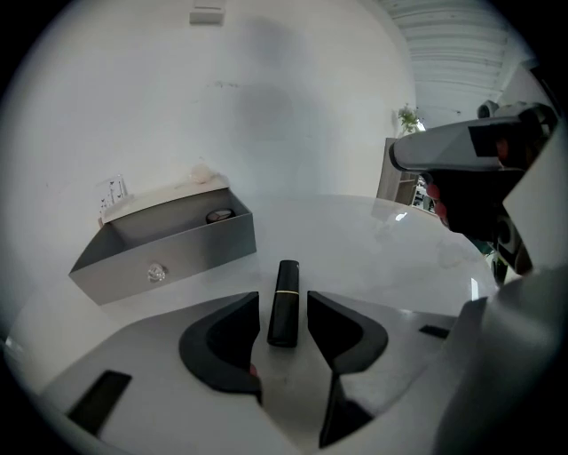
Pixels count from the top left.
Compute the depth of the lipstick near (284,302) in camera coordinates. Use a full sentence.
Answer: The picture puts the lipstick near (284,302) at a depth of 9.8 centimeters.
how far away is the box near (164,249) from the camera in this shot
Use a full sentence.
Answer: Judging by eye, the box near (164,249) is 10.2 centimeters from the camera.
From where the camera stands, is pixel (358,225) or pixel (398,291) closer? Tell me briefly.
Answer: Depth-wise, of pixel (358,225) and pixel (398,291), the nearer is pixel (398,291).
I'd like to know which is nearer the camera: pixel (196,285) or pixel (299,115). Use a full sentence.
Answer: In the comparison between pixel (196,285) and pixel (299,115), the closer to the camera is pixel (196,285).
How much further from the camera does pixel (185,136) appear to be than pixel (167,210)? Use a full sentence.
Answer: From the viewpoint, pixel (185,136) is farther than pixel (167,210) by approximately 4.9 centimeters.
Tell me the distance from the camera to pixel (310,117). Tell me briefly.
Answer: The distance from the camera to pixel (310,117) is 36.5 centimeters.
how far is it the lipstick near (284,302) to the box near (164,249)
Use a full sentence.
Answer: The direct distance between the lipstick near (284,302) and the box near (164,249) works out to 12.0 centimeters.
